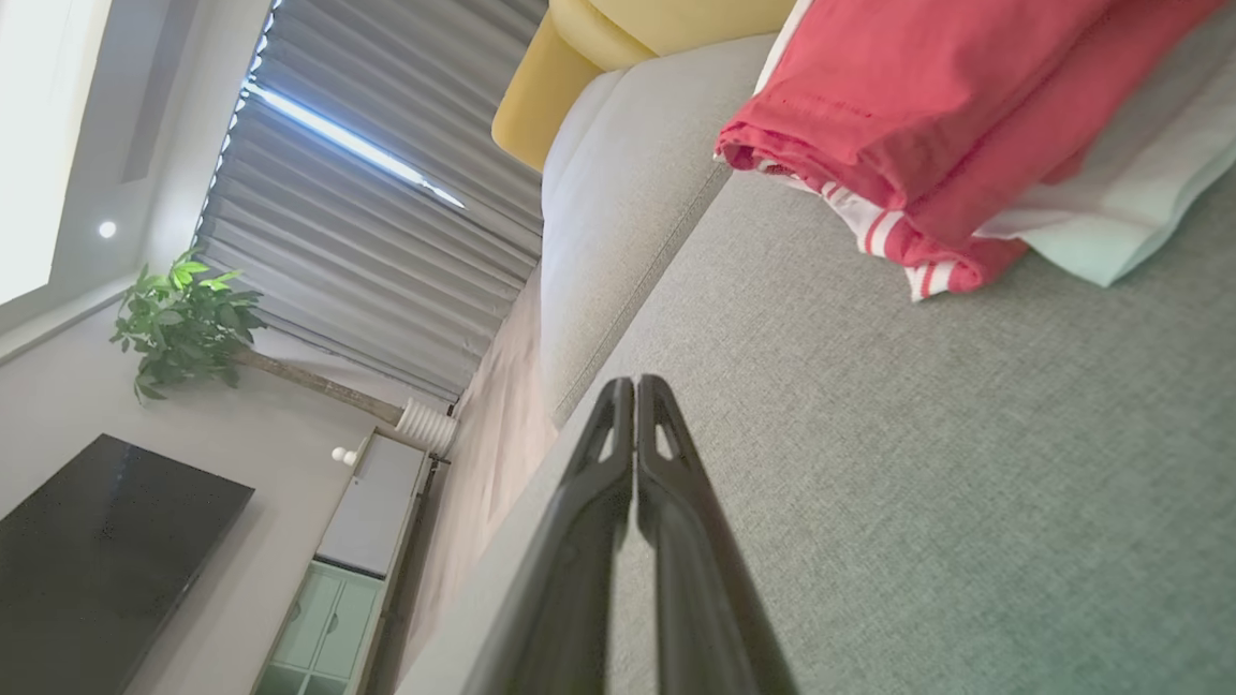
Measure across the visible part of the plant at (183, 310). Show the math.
Physical span ≈ 71.0 cm
Endpoints: (176, 259), (195, 382)
Span in pixels = √((195 − 176)² + (382 − 259)²) = 124 px
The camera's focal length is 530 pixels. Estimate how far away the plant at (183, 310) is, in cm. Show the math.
Distance from the camera = focal length × physical span ÷ span in pixels = 530 × 71.0 ÷ 124 = 303.5 cm
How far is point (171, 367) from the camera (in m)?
2.860
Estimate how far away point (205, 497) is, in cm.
243.7
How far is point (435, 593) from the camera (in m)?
2.139
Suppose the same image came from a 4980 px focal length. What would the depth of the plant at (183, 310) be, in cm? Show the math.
Distance from the camera = focal length × physical span ÷ span in pixels = 4980 × 71.0 ÷ 124 = 2851.5 cm
